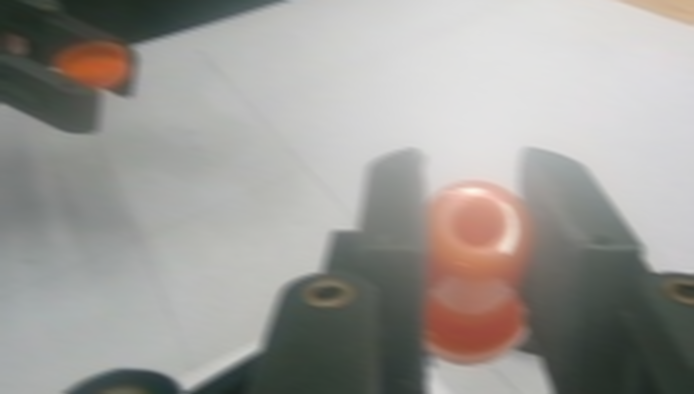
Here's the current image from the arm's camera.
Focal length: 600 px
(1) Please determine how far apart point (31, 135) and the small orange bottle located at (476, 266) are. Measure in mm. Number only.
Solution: 387
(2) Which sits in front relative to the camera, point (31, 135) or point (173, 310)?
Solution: point (173, 310)
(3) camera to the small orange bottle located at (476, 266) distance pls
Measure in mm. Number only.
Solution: 90
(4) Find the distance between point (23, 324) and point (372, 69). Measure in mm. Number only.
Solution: 252
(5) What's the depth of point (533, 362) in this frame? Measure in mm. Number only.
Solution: 214
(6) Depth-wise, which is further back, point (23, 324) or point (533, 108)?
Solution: point (533, 108)
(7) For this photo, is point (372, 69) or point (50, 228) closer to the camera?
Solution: point (50, 228)
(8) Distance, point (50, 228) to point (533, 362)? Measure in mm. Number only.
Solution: 250
